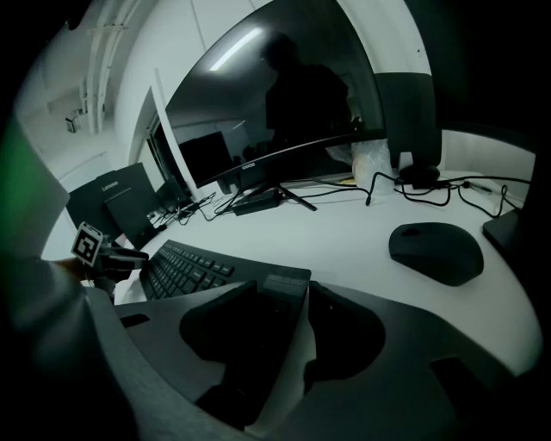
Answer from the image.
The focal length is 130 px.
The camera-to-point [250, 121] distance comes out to 10 inches.
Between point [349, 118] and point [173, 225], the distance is 31 inches.
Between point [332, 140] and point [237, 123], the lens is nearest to point [332, 140].
